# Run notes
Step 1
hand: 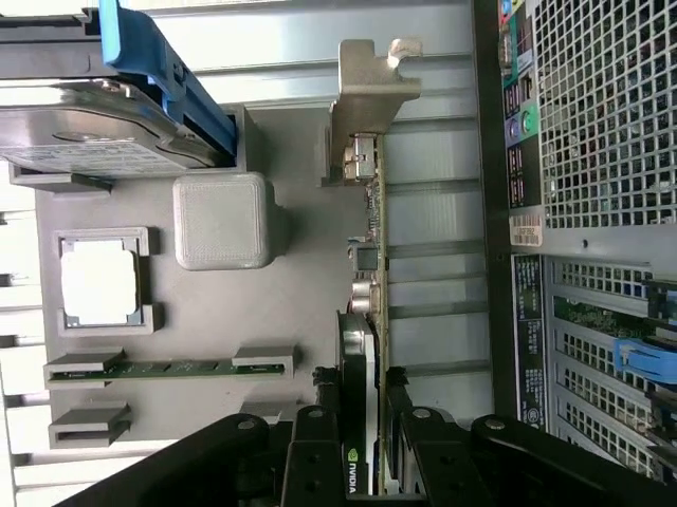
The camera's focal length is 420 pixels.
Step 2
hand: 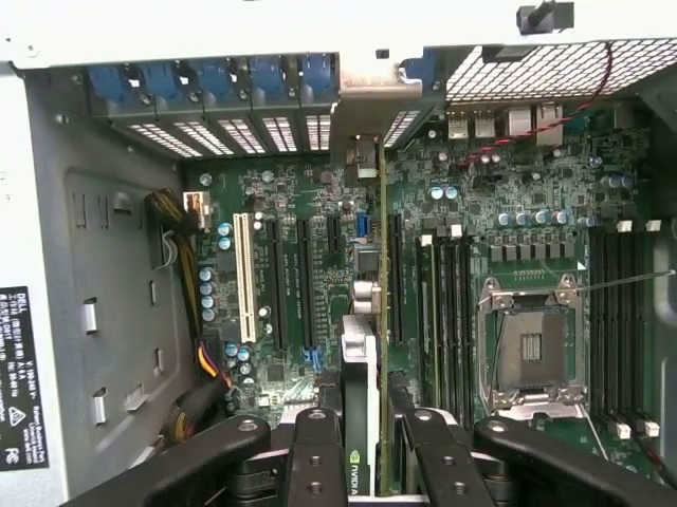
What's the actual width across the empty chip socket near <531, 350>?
My estimate is 3.1 inches.
